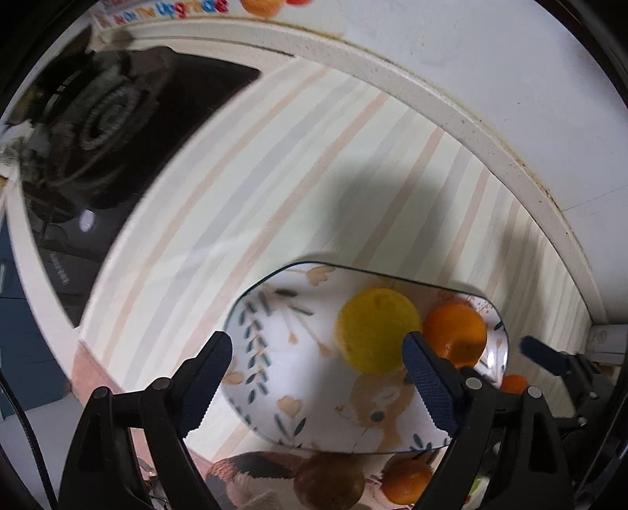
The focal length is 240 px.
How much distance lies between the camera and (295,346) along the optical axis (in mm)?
191

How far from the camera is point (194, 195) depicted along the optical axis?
20.8 cm

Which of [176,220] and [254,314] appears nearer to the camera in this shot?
[254,314]

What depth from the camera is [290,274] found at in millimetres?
182

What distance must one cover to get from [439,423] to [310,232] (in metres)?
0.18

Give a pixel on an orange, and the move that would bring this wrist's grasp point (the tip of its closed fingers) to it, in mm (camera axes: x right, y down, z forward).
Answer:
(455, 334), offset (103, 15, 22)

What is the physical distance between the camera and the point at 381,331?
0.14 m

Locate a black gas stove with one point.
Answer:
(102, 130)

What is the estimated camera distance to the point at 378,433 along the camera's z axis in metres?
0.18

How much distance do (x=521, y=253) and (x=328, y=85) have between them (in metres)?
0.32

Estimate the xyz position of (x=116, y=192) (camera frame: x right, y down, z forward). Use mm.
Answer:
(-232, -87, 198)

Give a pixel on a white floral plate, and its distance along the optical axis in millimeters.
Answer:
(274, 376), 186 millimeters

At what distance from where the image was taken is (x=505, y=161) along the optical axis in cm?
20.6

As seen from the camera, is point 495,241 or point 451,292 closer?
point 451,292

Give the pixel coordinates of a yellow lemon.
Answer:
(374, 329)

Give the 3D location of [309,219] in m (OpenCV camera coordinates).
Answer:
(-0.005, -0.042, 0.212)

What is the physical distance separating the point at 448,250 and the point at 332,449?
0.22 meters

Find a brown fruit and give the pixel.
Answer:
[329,485]

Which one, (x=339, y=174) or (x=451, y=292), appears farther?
(x=339, y=174)

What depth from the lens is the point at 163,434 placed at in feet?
0.14

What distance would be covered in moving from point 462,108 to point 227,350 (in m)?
0.32

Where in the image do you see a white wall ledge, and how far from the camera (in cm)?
(451,105), 19.8 cm

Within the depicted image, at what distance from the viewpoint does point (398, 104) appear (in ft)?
0.78
